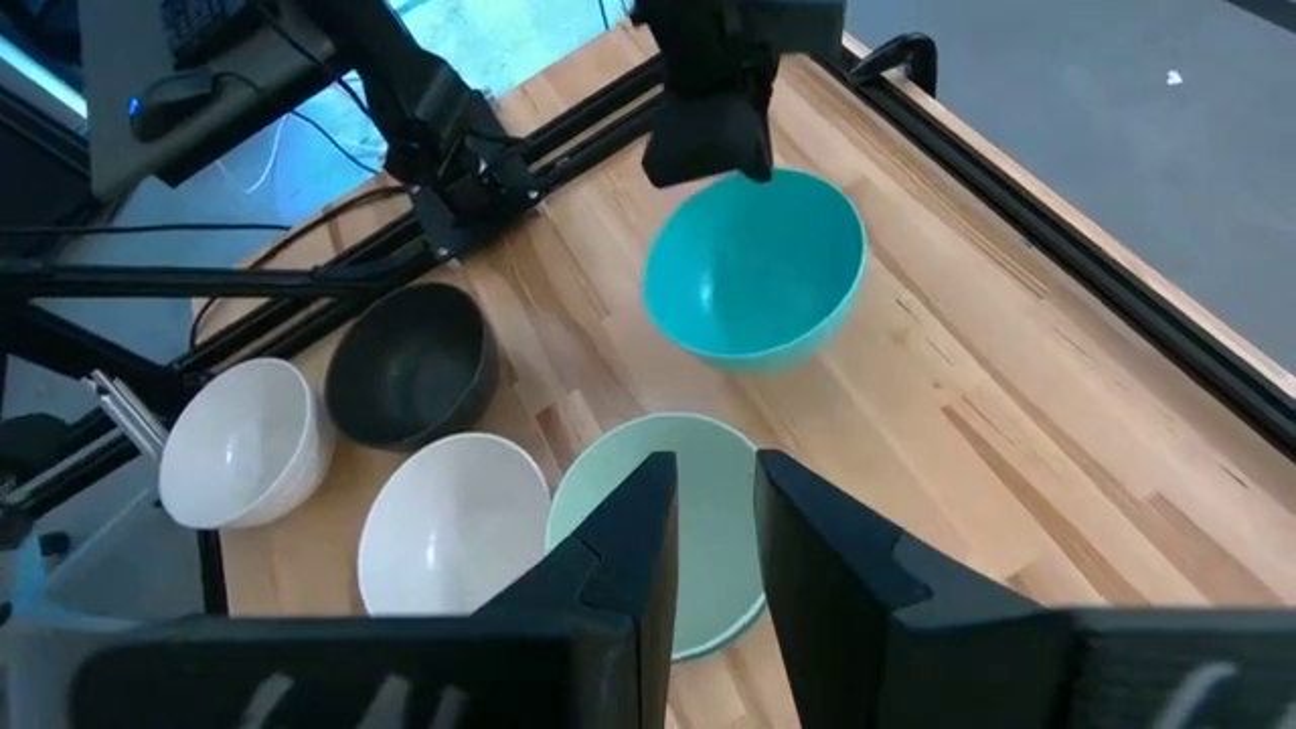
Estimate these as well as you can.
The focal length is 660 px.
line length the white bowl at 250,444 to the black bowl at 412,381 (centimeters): 17
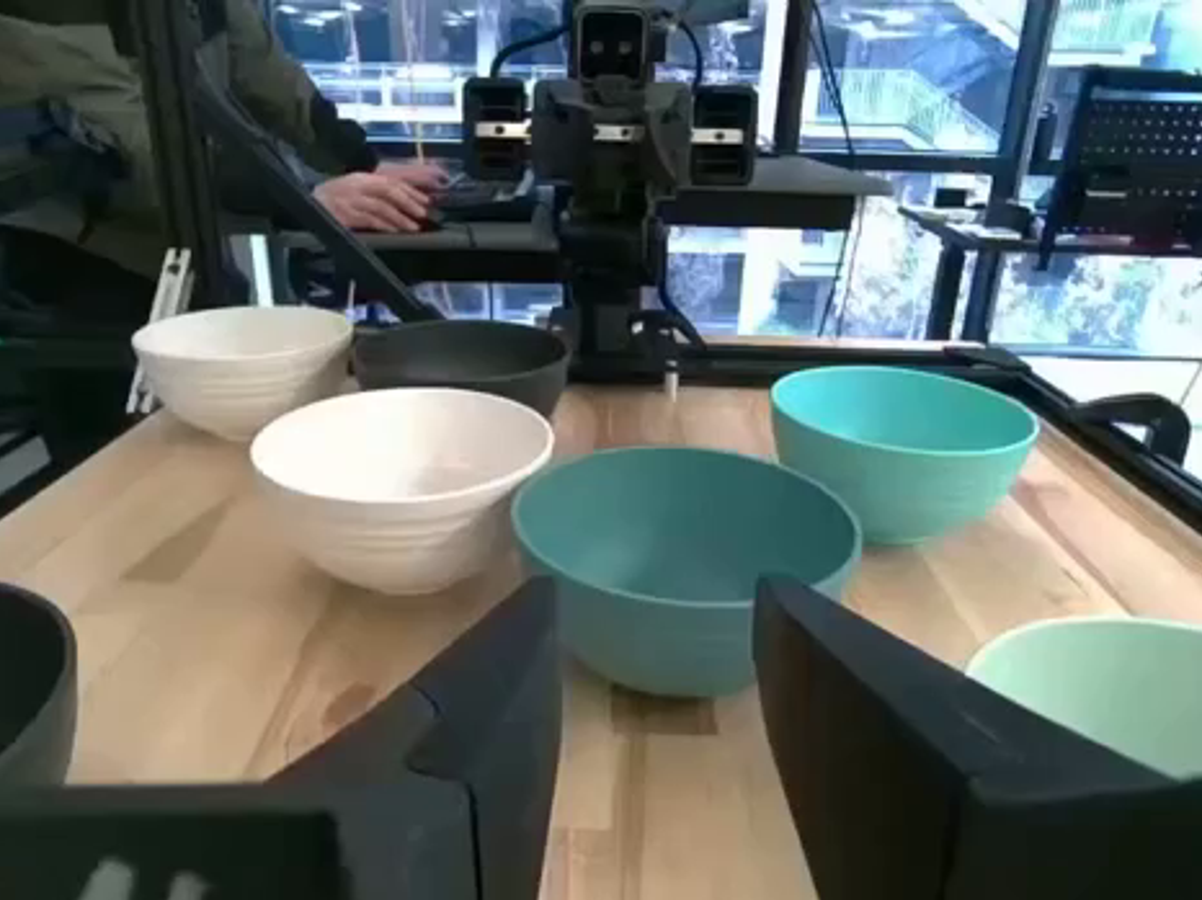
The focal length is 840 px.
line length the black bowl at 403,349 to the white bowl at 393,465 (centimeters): 15
